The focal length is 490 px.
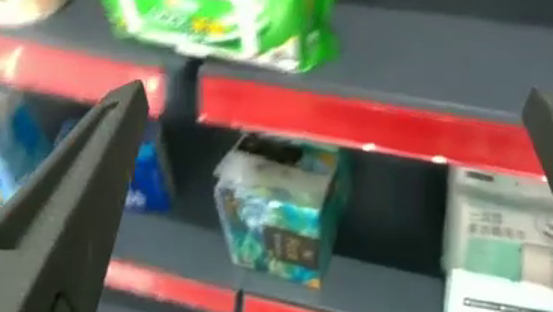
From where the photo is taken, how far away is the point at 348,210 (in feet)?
2.629

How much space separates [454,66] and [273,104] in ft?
0.512

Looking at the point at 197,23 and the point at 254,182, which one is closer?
the point at 197,23

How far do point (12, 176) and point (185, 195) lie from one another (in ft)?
0.872

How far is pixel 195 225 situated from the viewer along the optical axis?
2.602 ft

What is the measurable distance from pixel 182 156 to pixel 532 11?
0.611 meters

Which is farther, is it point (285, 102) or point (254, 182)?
point (254, 182)

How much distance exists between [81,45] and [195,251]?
40.0 centimetres

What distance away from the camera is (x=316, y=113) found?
1.301 feet

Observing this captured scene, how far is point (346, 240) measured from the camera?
76.5 cm

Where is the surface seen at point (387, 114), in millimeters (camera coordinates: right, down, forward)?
(86, -32, 381)

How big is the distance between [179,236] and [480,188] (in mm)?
450

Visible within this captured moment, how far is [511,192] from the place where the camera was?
682 millimetres

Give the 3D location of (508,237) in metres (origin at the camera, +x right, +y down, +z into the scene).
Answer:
(0.307, 0.108, 0.652)

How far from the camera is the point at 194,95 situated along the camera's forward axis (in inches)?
17.21

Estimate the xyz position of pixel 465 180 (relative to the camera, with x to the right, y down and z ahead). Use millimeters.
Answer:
(266, 34, 694)

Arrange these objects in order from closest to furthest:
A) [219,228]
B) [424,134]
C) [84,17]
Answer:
[424,134] → [84,17] → [219,228]

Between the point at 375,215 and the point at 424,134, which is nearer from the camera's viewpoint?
the point at 424,134

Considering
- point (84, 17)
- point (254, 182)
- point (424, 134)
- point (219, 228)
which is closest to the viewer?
point (424, 134)

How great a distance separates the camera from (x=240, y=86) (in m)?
0.405

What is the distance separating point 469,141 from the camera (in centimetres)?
37.1

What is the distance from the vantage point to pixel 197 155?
88.9 centimetres

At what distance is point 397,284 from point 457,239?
0.365ft
